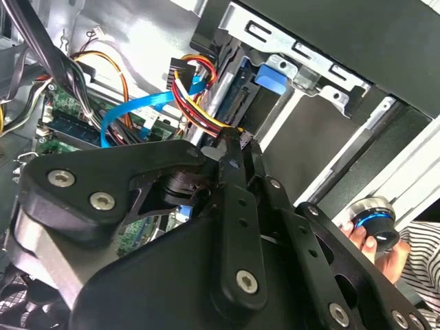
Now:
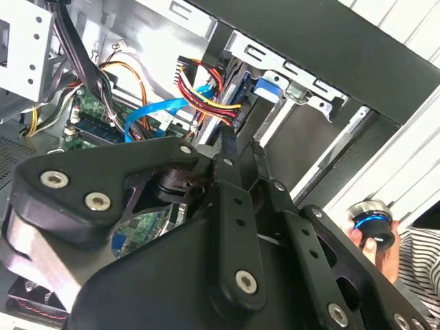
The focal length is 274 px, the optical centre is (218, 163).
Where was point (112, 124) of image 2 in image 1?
[90, 123]
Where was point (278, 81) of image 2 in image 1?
[285, 68]
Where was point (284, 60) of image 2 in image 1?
[295, 40]
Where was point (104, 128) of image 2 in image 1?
[81, 128]
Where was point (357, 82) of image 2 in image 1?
[383, 66]
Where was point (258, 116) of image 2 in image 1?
[258, 110]
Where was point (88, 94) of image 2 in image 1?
[60, 89]
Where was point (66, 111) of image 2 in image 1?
[37, 109]
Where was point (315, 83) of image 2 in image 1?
[331, 69]
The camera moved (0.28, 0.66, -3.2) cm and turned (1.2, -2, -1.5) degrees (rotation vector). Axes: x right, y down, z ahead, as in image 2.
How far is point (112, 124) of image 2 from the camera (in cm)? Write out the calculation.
In image 1: (90, 123)
Lens distortion: small
Without the rotation = (90, 123) rotated by (-1.2, 2, 1.5) degrees = (103, 126)
Parallax in x = 103 - 112 = -9 px, too small to triangulate
Depth by eye ≈ 33.7 cm
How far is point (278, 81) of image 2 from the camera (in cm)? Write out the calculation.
In image 1: (285, 68)
Lens distortion: small
Without the rotation = (285, 68) rotated by (-1.2, 2, 1.5) degrees = (297, 75)
Parallax in x = 297 - 278 = 19 px
Pixels from centre = 297 - 218 = 79 px
Depth = (focal length · move right - pixels from centre · move ahead) / parallax = (274 · 0.28 - 79 · (-3.2)) / 19 = (76.72 - (-252.8)) / 19 = 329.52 / 19 = 17.3 cm
